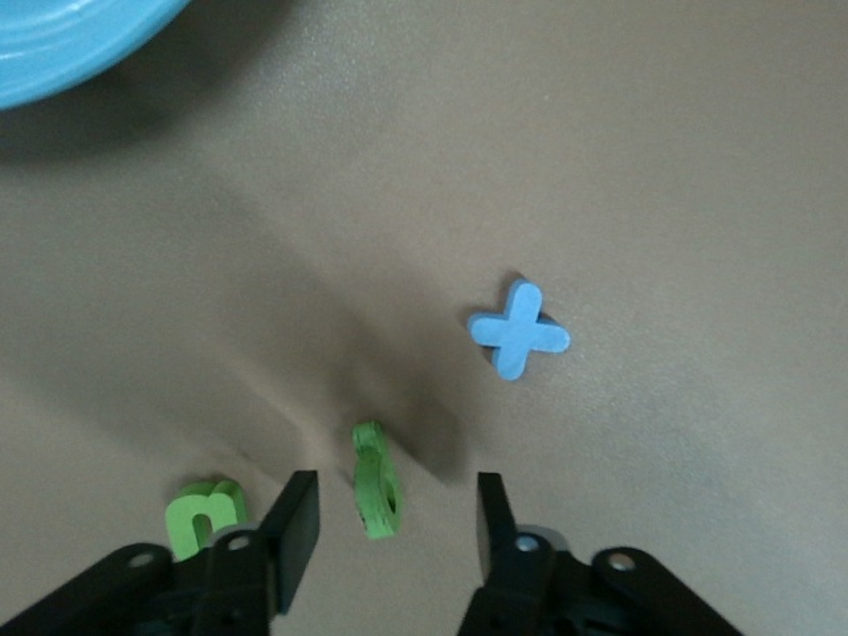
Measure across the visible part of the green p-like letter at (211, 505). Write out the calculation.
Real span ~ 2.7 cm
Edge pixels: (169, 534), (239, 487)
Span in pixels = sqrt((239 - 169)**2 + (534 - 487)**2) = 84 px
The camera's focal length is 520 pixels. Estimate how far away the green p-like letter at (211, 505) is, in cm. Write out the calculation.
Distance = focal length * real span / span in pixels = 520 * 2.7 / 84 = 16.7 cm
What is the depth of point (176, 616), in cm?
10.4
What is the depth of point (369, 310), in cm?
15.6
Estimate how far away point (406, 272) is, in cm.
15.4
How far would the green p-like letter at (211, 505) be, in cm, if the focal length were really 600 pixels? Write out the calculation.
Distance = focal length * real span / span in pixels = 600 * 2.7 / 84 = 19.3 cm
